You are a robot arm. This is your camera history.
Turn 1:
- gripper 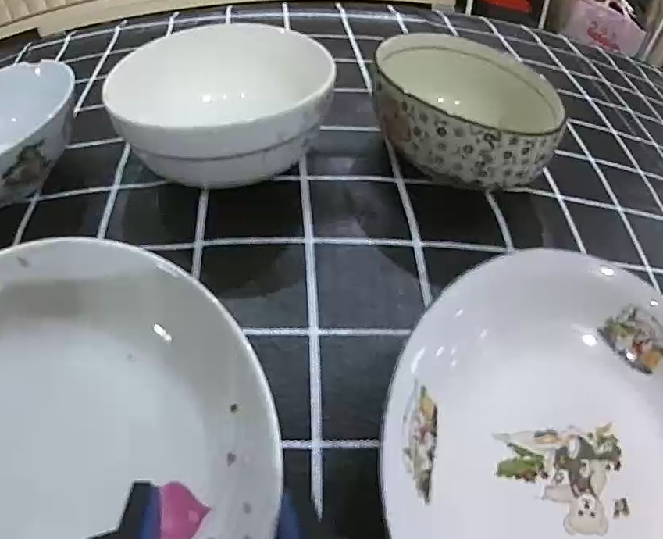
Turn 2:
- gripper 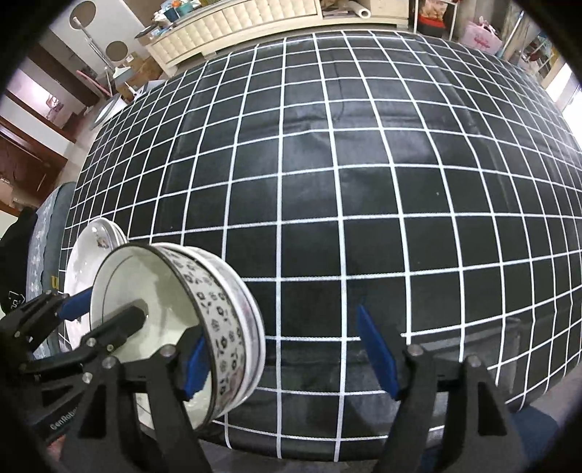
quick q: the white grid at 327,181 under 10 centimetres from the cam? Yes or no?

no

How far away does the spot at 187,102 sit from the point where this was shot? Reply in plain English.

Looks like 26.4 centimetres.

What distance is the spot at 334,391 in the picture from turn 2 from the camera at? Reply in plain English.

Around 14.4 centimetres.

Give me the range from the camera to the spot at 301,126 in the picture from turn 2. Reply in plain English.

Around 20.3 centimetres.

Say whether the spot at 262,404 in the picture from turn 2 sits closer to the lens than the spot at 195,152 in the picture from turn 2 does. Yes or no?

yes

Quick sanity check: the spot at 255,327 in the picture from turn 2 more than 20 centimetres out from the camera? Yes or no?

no

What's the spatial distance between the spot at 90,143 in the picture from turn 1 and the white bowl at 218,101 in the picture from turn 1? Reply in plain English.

The distance is about 8.5 centimetres.

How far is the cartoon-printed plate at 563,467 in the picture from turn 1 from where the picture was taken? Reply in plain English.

Maybe 15.9 centimetres.

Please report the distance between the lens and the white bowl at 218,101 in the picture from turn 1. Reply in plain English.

I'd estimate 25.9 centimetres.

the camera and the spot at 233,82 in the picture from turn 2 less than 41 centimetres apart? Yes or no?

yes

